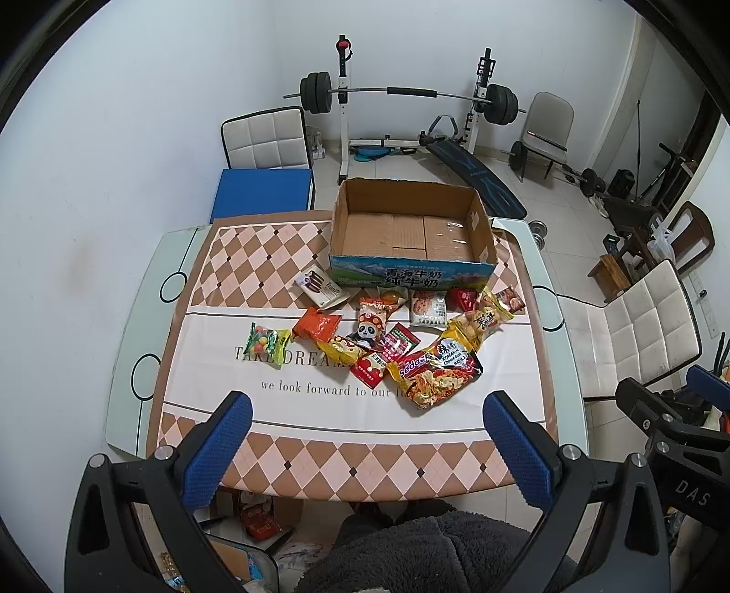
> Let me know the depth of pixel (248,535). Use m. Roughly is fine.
0.76
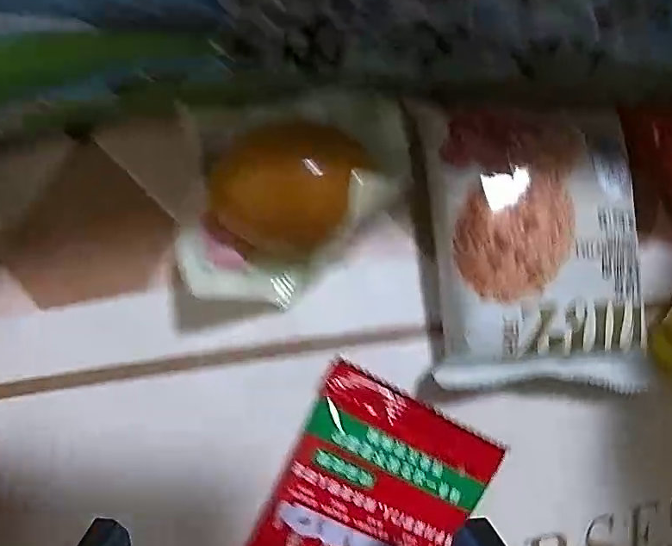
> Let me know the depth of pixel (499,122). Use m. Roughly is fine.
0.15
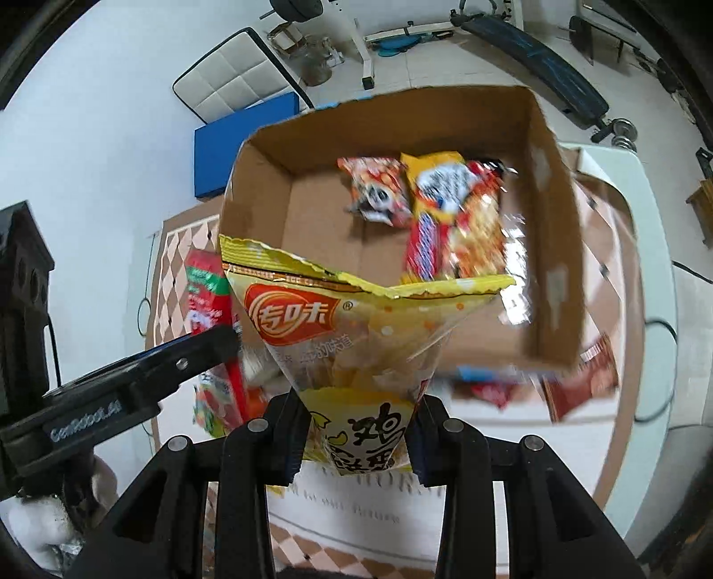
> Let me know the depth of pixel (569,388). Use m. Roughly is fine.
0.22
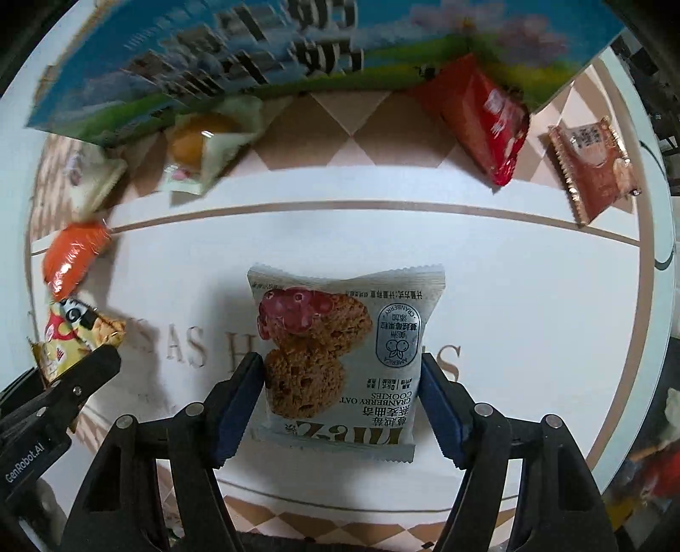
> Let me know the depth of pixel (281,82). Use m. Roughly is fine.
0.12
